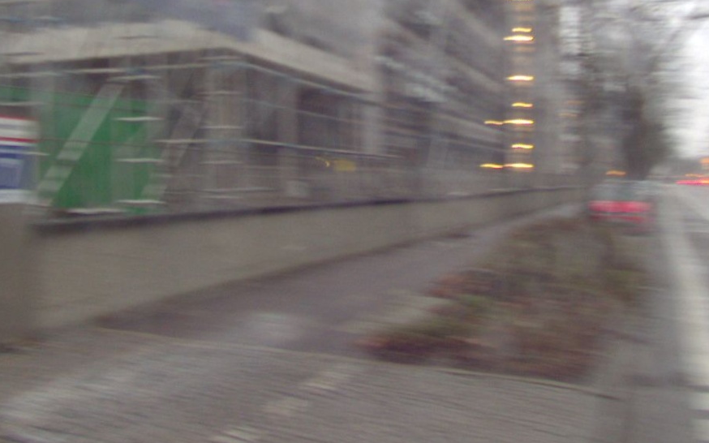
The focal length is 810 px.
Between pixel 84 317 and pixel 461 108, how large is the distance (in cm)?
4860

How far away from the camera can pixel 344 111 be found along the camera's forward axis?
33419 mm

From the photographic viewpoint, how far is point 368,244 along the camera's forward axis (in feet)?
50.4

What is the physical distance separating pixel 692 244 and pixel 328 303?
12.3 meters

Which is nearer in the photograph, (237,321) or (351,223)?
(237,321)

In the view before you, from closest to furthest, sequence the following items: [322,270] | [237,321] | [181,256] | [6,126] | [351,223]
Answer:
1. [6,126]
2. [237,321]
3. [181,256]
4. [322,270]
5. [351,223]

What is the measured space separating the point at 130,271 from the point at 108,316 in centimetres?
57

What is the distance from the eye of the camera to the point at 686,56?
2973 cm

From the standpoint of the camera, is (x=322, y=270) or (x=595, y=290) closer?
(x=595, y=290)

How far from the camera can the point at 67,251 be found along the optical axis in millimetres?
7580

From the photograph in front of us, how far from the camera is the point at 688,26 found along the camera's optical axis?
86.9 feet

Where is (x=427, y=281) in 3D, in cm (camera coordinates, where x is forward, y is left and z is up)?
(1109, -101, -80)

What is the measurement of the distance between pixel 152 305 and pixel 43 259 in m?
1.74

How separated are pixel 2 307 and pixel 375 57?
32872 millimetres

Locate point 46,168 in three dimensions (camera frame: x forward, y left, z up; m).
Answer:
(8.03, 3.04, 0.52)

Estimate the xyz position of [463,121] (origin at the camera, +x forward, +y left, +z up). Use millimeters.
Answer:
(59840, -8114, 7242)

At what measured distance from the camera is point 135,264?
8531 mm

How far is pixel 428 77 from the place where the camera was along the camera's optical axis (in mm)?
46325

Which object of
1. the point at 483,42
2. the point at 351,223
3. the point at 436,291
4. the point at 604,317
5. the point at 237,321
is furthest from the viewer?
the point at 483,42

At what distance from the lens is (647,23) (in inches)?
1057

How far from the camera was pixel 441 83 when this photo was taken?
53.6m

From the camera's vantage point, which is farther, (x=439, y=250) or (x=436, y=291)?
(x=439, y=250)

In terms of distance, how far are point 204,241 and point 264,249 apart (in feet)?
5.50
